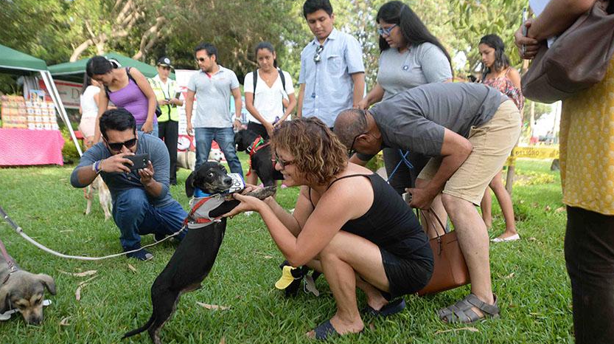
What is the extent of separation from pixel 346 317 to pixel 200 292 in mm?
1093

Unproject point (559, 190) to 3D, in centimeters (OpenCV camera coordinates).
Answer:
(435, 31, 702)

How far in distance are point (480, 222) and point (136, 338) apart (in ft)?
6.64

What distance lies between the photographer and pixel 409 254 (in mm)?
2251

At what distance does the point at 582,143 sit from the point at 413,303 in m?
1.53

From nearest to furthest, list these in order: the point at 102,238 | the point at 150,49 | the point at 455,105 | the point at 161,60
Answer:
the point at 455,105, the point at 102,238, the point at 161,60, the point at 150,49

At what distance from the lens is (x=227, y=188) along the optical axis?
7.09 feet

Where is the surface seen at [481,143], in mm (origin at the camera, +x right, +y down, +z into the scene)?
(1059, -172, 2467)

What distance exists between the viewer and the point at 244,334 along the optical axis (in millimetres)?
2279

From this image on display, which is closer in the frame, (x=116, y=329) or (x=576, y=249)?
(x=576, y=249)

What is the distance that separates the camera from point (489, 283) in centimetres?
239

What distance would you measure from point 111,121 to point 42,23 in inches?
540

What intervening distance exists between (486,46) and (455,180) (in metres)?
2.48

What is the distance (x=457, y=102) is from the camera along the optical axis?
8.17 ft

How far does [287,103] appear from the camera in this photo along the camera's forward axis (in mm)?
5445

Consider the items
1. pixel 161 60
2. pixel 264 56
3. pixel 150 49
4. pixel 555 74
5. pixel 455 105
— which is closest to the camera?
pixel 555 74

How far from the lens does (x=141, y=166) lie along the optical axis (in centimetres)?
309

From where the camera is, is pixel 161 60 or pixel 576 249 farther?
pixel 161 60

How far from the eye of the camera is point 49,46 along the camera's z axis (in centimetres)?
1519

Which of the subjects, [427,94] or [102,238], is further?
[102,238]

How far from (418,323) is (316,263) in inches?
26.3

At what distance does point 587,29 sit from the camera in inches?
48.1

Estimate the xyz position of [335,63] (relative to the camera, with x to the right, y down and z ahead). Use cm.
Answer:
(27, -103, 389)
